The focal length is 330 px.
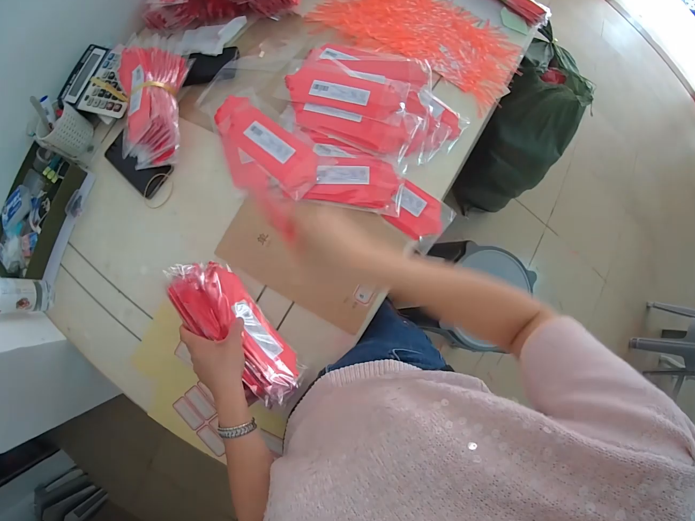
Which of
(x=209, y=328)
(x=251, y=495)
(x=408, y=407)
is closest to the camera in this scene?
(x=408, y=407)

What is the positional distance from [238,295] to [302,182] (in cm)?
19.9

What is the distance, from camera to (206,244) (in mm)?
500

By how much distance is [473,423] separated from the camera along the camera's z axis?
199 millimetres

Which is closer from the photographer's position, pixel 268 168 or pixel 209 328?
pixel 209 328

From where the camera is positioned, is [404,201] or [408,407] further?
[404,201]

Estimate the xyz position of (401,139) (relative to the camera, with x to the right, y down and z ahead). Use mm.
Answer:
(84, -194, 494)

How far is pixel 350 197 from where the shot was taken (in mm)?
502

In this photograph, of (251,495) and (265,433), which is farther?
(265,433)

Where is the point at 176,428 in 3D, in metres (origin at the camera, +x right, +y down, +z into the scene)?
(-0.304, 0.290, 0.465)

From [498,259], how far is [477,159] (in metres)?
0.390

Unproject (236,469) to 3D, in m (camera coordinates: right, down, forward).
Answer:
(-0.131, 0.239, 0.308)

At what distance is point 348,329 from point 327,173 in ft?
0.802

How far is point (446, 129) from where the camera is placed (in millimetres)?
536

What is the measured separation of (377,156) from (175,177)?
0.347m

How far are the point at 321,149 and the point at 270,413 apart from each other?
439mm

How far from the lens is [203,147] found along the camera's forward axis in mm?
511

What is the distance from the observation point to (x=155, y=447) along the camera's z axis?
47.02 inches

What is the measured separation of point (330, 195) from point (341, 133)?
105 mm

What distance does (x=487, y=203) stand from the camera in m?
1.205

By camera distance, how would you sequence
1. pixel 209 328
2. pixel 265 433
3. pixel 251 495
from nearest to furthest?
pixel 251 495 < pixel 209 328 < pixel 265 433

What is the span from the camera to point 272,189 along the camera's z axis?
0.505 metres

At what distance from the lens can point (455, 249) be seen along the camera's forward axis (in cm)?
90.2
